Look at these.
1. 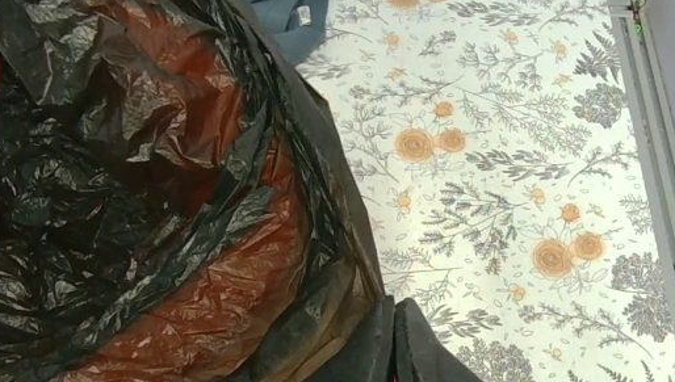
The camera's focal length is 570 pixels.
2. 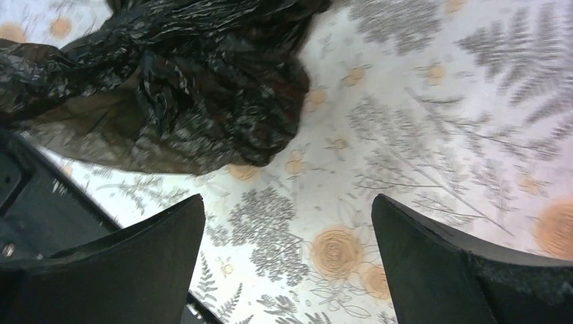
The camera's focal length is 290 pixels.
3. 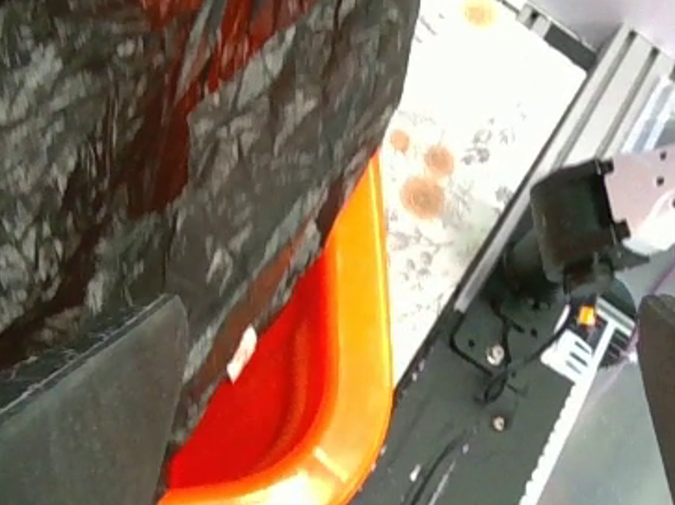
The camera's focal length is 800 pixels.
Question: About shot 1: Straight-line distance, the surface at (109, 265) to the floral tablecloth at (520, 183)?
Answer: 44.5 cm

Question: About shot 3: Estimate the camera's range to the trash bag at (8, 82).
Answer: 27.8 cm

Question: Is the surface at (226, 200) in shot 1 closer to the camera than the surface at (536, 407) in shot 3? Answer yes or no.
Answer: yes

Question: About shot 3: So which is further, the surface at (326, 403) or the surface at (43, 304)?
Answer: the surface at (43, 304)

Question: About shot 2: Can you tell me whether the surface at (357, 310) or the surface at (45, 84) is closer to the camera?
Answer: the surface at (45, 84)

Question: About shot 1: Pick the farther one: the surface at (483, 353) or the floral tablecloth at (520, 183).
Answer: the floral tablecloth at (520, 183)

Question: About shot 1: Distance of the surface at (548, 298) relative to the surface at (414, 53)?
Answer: 31.0 cm

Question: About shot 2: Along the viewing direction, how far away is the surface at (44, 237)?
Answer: 26.5 cm

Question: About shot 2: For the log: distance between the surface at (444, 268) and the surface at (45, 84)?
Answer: 21.3 cm

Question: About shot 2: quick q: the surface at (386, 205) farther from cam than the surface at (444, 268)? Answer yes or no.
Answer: yes

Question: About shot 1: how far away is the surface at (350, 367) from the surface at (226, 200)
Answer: 7.1 cm

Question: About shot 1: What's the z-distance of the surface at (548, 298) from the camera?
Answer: 52.1 cm

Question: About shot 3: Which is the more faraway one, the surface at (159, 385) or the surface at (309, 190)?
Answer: the surface at (309, 190)

